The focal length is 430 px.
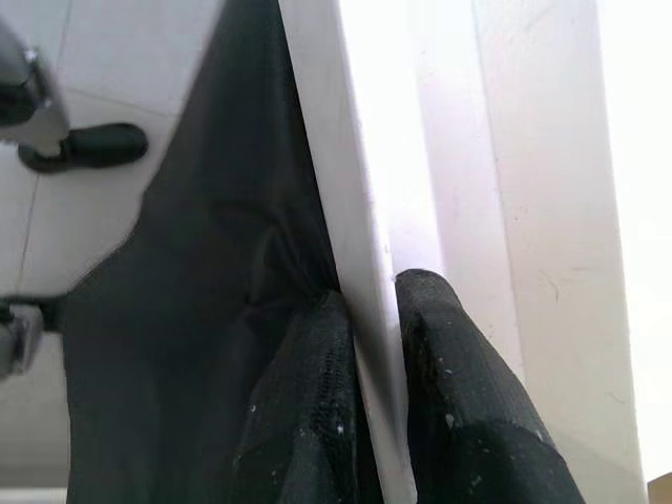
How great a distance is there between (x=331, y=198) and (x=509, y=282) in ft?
0.31

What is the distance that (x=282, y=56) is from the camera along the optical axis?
11.2 centimetres

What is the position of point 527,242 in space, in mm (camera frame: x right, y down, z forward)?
(68, -1, 152)

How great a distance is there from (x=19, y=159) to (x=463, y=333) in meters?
0.77

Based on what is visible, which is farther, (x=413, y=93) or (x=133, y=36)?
(x=133, y=36)

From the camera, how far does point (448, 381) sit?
0.06 m

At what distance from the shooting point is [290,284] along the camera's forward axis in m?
0.11

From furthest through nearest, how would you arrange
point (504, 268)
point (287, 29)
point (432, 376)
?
point (504, 268) > point (287, 29) > point (432, 376)

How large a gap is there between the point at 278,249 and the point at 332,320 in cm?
4.5

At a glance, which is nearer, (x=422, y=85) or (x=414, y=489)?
(x=414, y=489)

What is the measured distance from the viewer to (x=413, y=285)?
0.269 feet

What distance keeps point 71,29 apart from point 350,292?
2.532 ft

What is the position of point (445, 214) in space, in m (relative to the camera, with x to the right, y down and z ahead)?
(0.036, -0.010, 0.141)

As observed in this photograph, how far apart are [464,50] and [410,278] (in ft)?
0.33

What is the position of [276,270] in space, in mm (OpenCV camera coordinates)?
(-17, 7, 117)

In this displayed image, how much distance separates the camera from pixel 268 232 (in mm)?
117

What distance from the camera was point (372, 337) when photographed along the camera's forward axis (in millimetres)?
80

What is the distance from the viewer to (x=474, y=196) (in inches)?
5.79

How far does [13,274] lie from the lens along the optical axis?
63.7 cm

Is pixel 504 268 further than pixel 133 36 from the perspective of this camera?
No

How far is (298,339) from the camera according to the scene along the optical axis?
0.07 meters

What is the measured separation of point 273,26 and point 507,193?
9.7 cm

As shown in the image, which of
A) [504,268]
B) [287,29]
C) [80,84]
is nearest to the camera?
[287,29]
